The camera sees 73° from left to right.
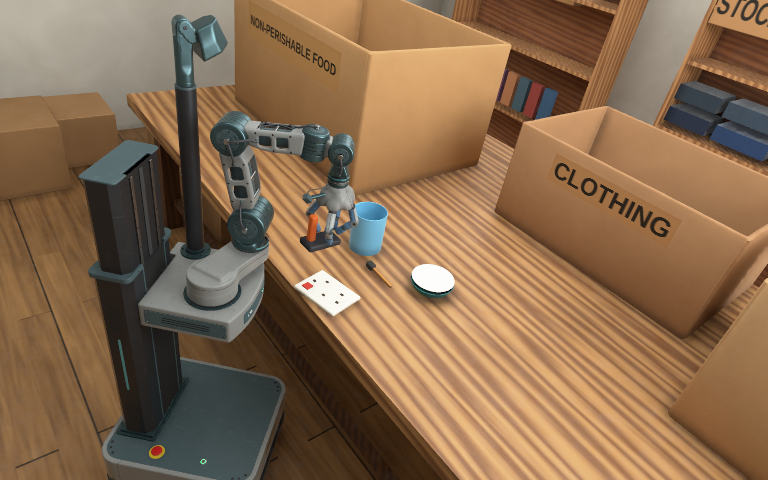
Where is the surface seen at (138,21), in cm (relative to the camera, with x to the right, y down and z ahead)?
(-170.5, -151.8, 363.9)

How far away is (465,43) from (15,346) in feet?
7.938

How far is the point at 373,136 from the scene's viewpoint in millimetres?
2094

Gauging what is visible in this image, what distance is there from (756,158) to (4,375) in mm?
3844

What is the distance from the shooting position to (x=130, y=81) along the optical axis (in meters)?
3.818

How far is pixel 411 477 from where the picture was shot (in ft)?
6.645

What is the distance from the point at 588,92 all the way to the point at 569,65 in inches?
11.98

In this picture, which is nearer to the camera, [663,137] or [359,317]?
[359,317]

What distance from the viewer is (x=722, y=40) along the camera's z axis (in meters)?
3.118

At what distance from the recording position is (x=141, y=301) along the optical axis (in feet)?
4.661

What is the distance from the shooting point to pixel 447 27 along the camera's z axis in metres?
2.565

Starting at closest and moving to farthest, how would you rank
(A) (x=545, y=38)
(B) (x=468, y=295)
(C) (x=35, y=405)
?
1. (B) (x=468, y=295)
2. (C) (x=35, y=405)
3. (A) (x=545, y=38)

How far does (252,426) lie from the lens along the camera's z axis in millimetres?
1817

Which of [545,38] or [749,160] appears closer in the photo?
[749,160]

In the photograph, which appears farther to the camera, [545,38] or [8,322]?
[545,38]

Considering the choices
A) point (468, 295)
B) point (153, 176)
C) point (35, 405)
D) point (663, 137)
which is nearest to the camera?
point (153, 176)

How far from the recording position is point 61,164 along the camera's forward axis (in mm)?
3123

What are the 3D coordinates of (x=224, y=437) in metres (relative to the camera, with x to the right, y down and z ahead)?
(-0.538, 0.666, 1.768)

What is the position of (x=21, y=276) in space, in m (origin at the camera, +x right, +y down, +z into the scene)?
(-1.779, 0.179, 2.571)

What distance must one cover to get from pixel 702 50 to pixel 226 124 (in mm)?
2990

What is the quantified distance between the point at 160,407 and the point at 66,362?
0.765 m

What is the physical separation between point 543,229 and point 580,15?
2.403 meters

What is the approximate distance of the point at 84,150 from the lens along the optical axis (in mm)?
3413
